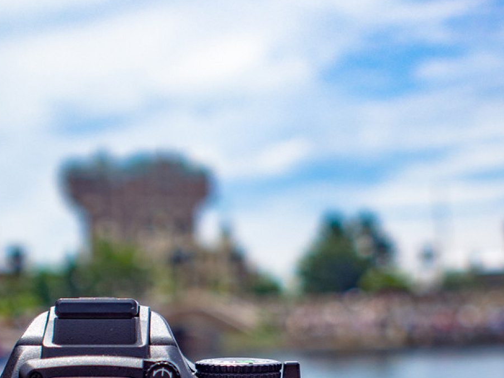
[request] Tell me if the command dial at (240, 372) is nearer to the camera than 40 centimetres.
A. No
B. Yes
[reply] B
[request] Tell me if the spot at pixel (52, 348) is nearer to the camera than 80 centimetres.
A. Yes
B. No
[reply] A
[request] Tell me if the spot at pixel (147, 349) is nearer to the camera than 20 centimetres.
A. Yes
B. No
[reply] B
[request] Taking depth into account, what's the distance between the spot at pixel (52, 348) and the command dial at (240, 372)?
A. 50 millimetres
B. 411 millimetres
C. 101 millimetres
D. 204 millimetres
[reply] A
